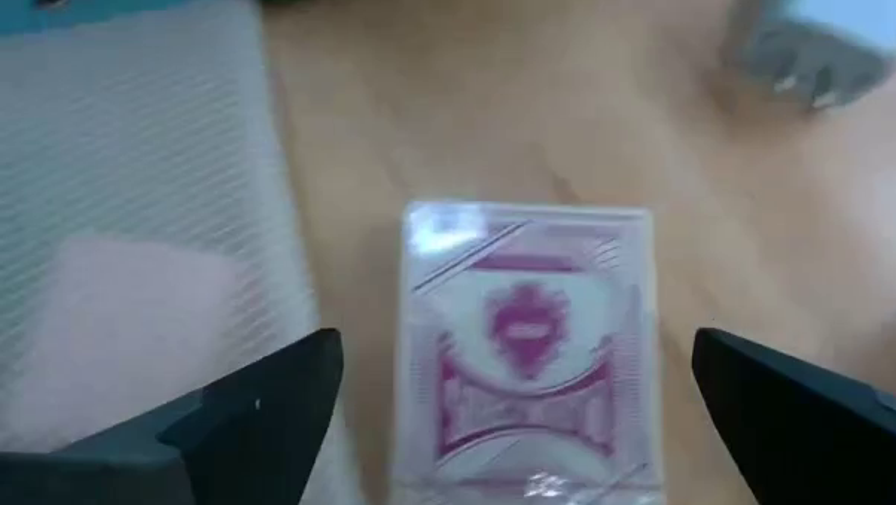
Question: Relative to my fingertips, how far to the side is the small white wall charger?
Options: right 0.092 m | left 0.092 m
Answer: right 0.092 m

Question: What is the up/down distance the TCP must travel in the tool frame to align with the small white wall charger?
Options: up 0.068 m | down 0.068 m
Answer: up 0.068 m

Question: Tool tip moves 0.042 m along its heading. Still short of the small white wall charger afterwards?
Options: No | Yes
Answer: Yes

